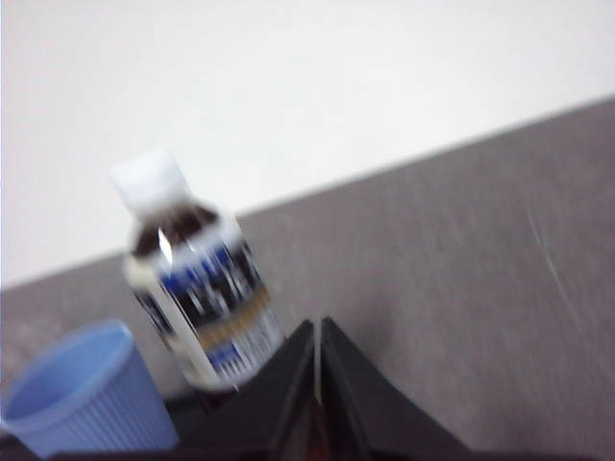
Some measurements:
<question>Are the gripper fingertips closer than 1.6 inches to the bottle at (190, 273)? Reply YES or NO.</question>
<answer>NO</answer>
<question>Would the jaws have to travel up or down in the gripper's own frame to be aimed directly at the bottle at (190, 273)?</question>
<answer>down</answer>
